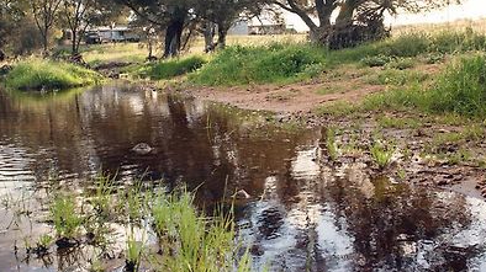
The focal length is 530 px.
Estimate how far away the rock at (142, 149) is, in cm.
989.1
